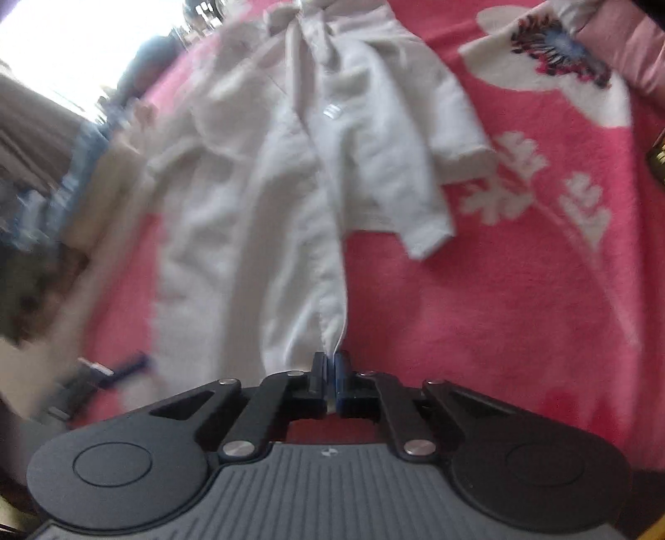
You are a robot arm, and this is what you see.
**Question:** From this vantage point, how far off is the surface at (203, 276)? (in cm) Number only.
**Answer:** 27.5

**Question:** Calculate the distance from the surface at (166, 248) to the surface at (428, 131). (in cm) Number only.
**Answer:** 29.9

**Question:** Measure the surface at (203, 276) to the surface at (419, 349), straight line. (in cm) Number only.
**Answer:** 20.5

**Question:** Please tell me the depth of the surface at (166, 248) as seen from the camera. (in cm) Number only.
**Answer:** 32.4

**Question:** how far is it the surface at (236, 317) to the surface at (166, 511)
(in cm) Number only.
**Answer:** 20.2

